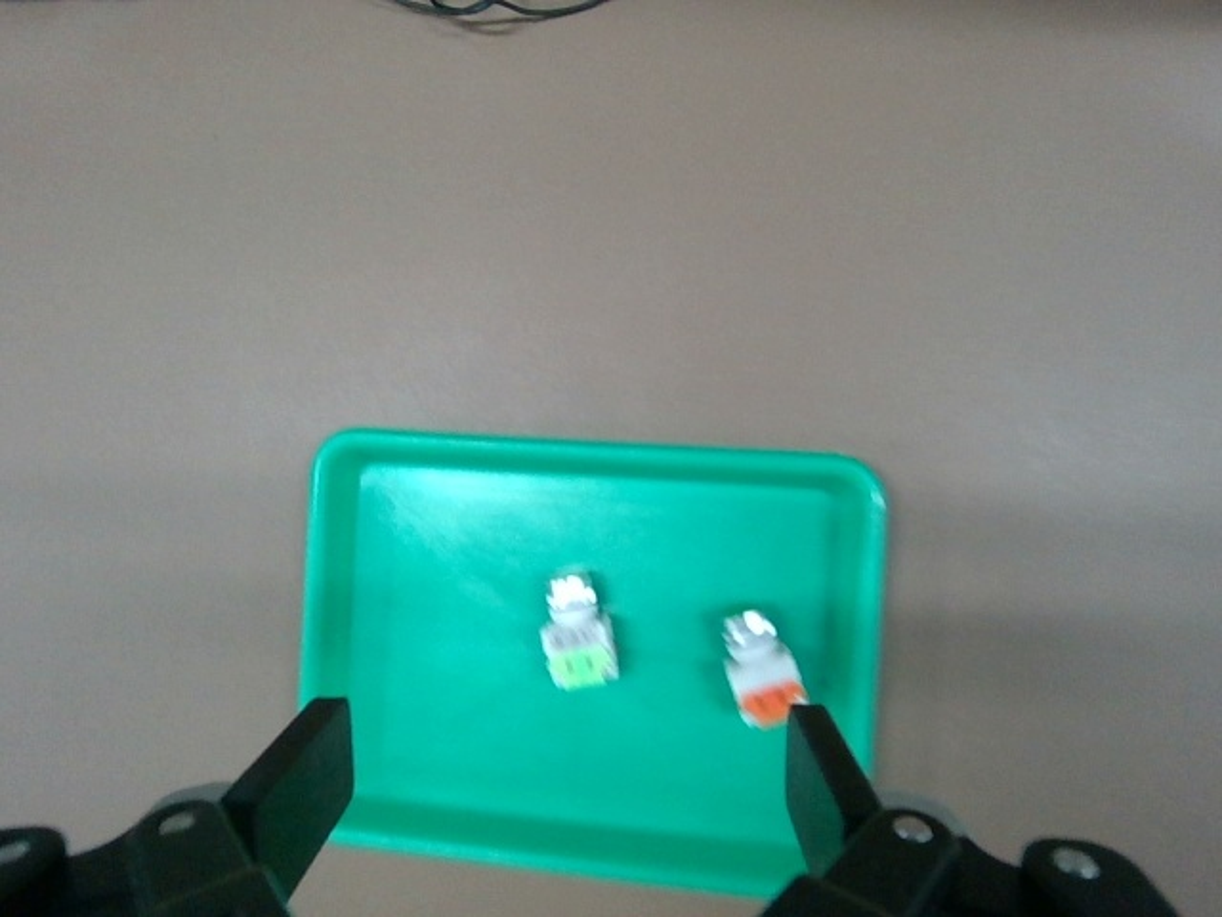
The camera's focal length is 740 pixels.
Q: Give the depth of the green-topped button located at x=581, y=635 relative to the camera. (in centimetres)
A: 41.9 cm.
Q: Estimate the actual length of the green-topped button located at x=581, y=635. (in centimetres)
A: 6.4 cm.
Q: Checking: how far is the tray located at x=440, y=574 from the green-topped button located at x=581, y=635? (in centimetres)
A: 10.2 cm.
